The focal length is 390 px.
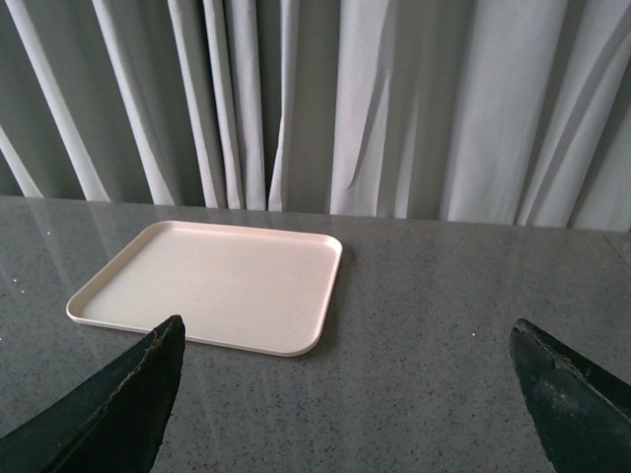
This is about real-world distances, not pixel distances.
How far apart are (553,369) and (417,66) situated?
1.627 ft

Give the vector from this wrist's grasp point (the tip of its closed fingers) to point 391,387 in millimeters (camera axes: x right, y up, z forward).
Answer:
(63, -115, 266)

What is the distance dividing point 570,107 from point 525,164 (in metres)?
0.08

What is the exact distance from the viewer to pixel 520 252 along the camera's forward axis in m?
0.55

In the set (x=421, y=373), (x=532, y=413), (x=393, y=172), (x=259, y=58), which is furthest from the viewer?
(x=393, y=172)

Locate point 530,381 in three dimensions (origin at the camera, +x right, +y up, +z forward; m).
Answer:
(0.050, -0.033, 0.091)

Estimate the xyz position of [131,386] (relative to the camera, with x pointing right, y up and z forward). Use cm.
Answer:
(-3.5, -2.8, 7.4)

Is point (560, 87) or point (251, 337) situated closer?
point (251, 337)

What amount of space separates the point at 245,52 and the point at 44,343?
0.43m

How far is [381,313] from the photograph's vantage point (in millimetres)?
451

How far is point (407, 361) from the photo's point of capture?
0.39 m

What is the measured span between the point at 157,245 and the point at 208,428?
32.3cm

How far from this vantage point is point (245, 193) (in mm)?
666

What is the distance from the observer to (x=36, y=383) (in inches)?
14.82

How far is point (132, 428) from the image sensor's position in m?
0.07

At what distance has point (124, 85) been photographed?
568mm

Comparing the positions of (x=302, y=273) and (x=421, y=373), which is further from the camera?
(x=302, y=273)

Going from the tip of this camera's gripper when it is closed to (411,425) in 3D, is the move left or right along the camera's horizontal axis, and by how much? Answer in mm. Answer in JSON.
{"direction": "right", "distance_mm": 74}

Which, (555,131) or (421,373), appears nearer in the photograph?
(421,373)

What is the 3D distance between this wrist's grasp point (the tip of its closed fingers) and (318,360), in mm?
312

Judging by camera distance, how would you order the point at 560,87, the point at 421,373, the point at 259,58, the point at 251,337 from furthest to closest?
the point at 259,58, the point at 560,87, the point at 251,337, the point at 421,373

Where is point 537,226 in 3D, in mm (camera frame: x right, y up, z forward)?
(346, 24, 607)

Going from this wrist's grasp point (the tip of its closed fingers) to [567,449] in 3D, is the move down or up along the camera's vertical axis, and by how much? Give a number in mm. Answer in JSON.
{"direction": "down", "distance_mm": 21}

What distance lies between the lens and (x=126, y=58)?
547mm

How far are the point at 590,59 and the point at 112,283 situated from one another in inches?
25.15

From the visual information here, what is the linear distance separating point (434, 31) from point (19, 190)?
30.87 inches

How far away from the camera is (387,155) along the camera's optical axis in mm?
566
